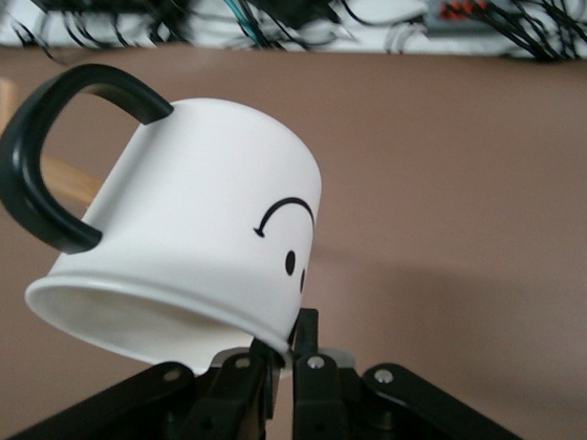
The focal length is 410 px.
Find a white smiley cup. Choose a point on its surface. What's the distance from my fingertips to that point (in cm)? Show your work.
Where the fingertips would meet: at (289, 346), depth: about 16.4 cm
White smiley cup: at (181, 264), depth: about 11.6 cm
Forward = object depth - fingertip depth = 11.6 - 16.4 = -4.8 cm
Right of the fingertips: about -2.8 cm
Down from the fingertips: about -4.2 cm
Distance = sqrt(forward^2 + right^2 + down^2) = sqrt((-4.8)^2 + (-2.8)^2 + (-4.2)^2) = 7.0 cm
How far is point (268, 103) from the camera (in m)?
0.532
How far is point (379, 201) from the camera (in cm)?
45.9
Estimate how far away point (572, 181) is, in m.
0.420
